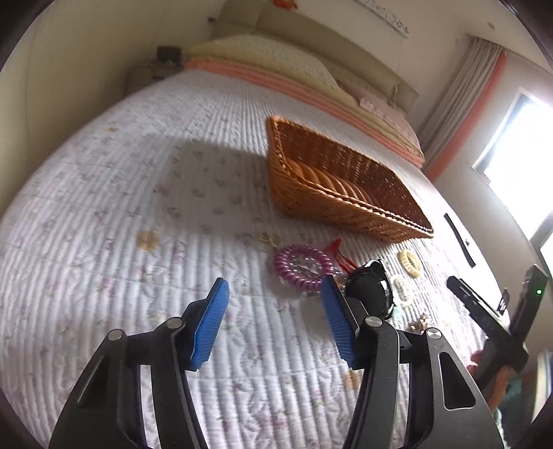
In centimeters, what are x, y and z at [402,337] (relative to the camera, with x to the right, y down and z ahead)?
(4.9, 4.2, 6.4)

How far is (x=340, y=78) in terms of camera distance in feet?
4.15

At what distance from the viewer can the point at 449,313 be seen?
0.26 m

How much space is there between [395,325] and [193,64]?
1.21 metres

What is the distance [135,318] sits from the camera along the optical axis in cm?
11.1

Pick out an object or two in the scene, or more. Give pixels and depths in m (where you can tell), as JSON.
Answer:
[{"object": "black watch", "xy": [370, 288], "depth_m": 0.175}, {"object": "red clip", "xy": [337, 254], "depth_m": 0.240}, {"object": "cream coil tie", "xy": [410, 264]}, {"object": "basket", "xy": [346, 183], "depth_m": 0.341}, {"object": "pale bracelet", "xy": [401, 288]}, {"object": "quilt", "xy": [138, 207], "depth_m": 0.168}]

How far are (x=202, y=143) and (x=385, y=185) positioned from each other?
348 millimetres

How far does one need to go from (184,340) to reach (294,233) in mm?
180

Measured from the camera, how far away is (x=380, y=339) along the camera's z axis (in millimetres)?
60

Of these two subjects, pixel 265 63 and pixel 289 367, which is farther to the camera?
pixel 265 63

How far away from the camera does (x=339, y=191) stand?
12.23 inches

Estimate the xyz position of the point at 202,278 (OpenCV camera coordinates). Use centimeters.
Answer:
(-5.7, 3.9, 15.4)

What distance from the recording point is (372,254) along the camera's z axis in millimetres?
269

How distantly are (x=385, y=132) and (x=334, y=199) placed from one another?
1.32m

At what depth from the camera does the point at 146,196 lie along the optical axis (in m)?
0.18

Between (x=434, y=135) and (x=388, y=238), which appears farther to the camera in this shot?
(x=434, y=135)

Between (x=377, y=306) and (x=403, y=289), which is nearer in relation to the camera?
(x=377, y=306)

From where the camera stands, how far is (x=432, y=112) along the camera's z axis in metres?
1.63
